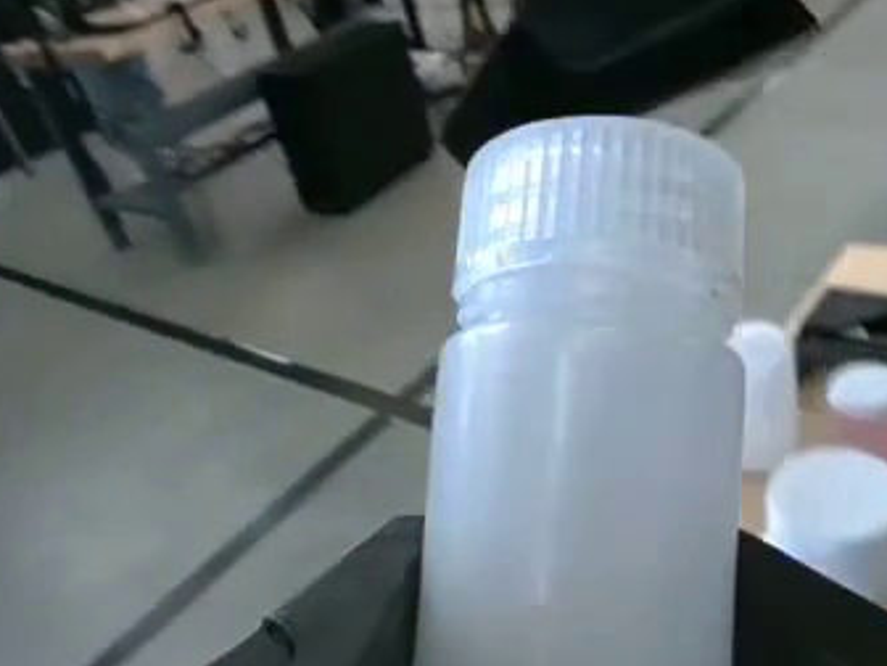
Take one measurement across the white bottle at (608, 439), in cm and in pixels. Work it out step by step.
Physical size ≈ 3.3 cm
Endpoints: (431, 429), (739, 447)
Size in pixels = √((739 - 431)² + (447 - 429)²) = 309 px
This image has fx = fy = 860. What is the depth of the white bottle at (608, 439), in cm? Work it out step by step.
Distance = focal length × physical size / size in pixels = 860 × 3.3 / 309 = 9.2 cm
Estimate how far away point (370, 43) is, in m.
3.190
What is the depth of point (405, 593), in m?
0.085
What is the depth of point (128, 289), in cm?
318.7
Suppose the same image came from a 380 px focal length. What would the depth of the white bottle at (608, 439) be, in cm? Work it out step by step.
Distance = focal length × physical size / size in pixels = 380 × 3.3 / 309 = 4.1 cm
